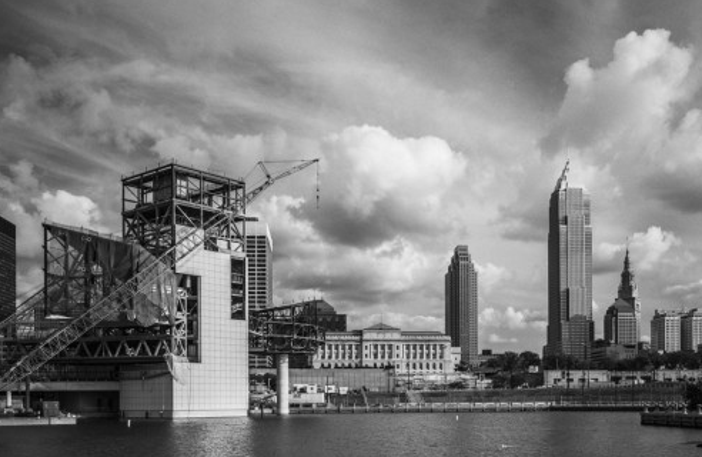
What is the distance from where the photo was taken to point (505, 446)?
76145 millimetres

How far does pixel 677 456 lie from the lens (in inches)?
2526

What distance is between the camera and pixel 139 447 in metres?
72.4

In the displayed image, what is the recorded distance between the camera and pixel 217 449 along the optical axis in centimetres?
7097

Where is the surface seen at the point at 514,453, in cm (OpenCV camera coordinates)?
(1336, 1838, 6794)

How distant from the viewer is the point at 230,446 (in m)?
74.1

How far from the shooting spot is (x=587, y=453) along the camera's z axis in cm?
6708

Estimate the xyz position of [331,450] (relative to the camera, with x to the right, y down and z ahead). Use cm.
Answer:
(-164, 1917, 7224)

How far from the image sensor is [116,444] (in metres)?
75.6

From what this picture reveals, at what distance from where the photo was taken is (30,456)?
6518 cm

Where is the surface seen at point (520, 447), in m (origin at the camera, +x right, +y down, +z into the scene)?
(15.07, 19.53, 74.06)

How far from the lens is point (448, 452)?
71448 mm
